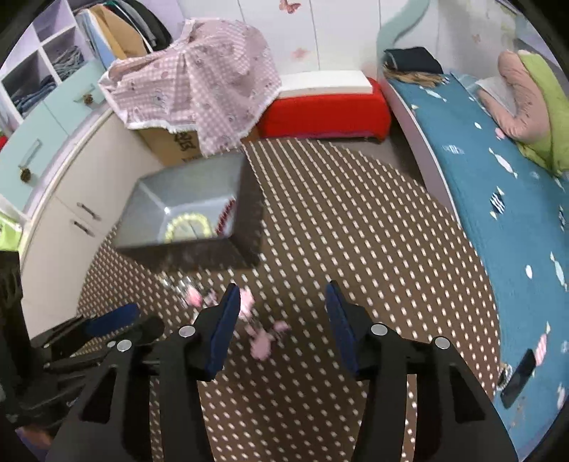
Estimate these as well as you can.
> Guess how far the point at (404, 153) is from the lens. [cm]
113.5
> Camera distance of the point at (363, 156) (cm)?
24.9
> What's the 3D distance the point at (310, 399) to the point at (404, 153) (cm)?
139.6
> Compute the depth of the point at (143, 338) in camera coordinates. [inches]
4.8
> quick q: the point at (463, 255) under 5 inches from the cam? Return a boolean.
False
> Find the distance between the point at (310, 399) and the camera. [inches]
5.7
